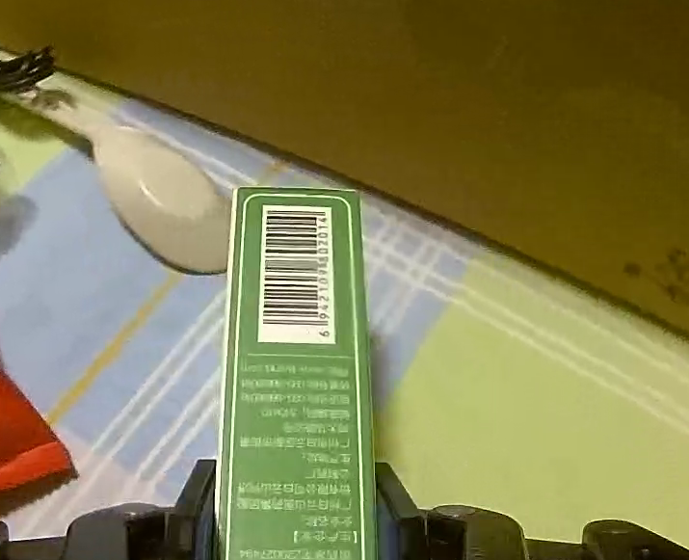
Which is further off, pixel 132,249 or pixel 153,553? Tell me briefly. Pixel 132,249.
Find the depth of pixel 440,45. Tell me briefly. Depth: 19.9 centimeters.
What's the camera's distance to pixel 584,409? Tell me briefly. I'd estimate 22.3 centimeters.
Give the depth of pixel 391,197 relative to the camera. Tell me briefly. Somewhere near 26.3 centimeters.
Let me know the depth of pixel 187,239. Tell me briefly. Around 23.4 centimeters.
